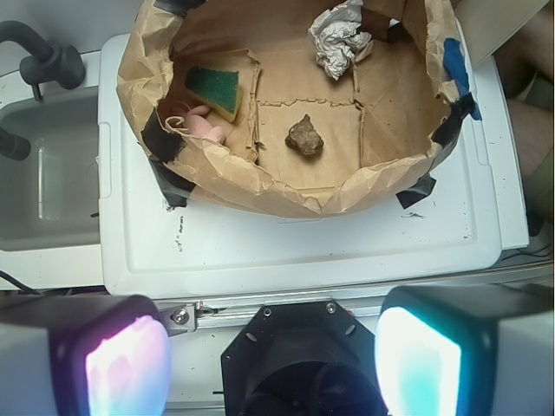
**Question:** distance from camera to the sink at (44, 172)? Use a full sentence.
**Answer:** The estimated depth of the sink at (44, 172) from the camera is 370mm.

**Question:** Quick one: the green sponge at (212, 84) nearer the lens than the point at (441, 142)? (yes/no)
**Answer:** no

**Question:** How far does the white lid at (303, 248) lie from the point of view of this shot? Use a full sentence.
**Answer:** The distance from the camera to the white lid at (303, 248) is 277mm.

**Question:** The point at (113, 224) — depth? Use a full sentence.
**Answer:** The scene depth at the point at (113, 224) is 288mm.

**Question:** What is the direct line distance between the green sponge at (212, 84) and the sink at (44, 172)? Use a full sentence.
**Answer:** A string stretched from the green sponge at (212, 84) to the sink at (44, 172) would measure 278mm.

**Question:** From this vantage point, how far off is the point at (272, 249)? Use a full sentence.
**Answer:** The point at (272, 249) appears at a camera distance of 278mm.

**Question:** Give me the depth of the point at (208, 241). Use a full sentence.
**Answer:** Relative to the camera, the point at (208, 241) sits at a depth of 282mm.

